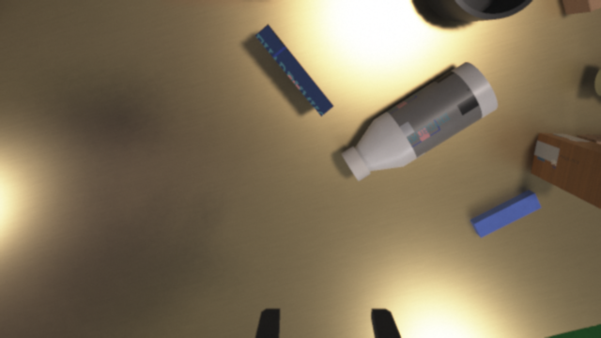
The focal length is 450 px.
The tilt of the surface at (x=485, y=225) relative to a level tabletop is 0 deg.
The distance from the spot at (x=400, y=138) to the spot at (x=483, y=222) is 0.14 m.
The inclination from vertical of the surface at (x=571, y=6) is 0 deg.
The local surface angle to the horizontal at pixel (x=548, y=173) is 90 deg.
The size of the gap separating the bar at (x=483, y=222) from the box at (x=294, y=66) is 0.19 m.
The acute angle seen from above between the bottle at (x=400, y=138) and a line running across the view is 33 deg.
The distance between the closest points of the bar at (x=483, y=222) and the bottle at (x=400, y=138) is 0.10 m.
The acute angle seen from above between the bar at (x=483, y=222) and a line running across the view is 29 deg.
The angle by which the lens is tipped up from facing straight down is 15 deg.
